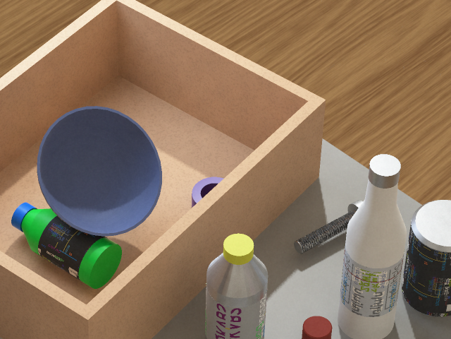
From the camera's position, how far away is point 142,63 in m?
2.080

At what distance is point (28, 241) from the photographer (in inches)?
74.54

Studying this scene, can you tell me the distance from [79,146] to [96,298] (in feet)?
0.808

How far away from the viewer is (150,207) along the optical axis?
1.889 metres

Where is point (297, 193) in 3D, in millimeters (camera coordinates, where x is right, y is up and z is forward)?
(81, -27, 1988)

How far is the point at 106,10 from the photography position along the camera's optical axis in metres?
2.034

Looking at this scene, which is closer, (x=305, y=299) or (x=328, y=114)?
(x=305, y=299)

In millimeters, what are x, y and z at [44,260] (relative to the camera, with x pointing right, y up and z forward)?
(-196, -99, 1912)

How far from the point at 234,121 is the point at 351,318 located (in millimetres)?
315

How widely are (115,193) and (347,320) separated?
29.1cm

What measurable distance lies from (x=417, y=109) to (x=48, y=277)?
4.805 feet

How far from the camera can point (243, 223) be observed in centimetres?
190.2

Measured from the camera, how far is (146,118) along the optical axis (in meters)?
2.074

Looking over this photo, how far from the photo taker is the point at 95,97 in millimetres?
2097

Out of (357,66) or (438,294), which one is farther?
(357,66)

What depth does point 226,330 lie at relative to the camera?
1788 millimetres

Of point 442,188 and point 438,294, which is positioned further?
point 442,188
